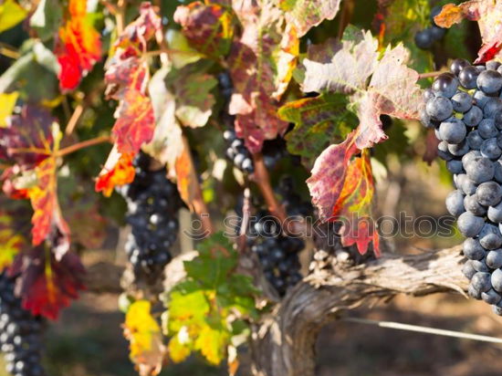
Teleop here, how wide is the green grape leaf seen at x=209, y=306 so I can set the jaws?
~81 mm.
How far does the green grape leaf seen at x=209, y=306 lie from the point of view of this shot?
~956 mm.
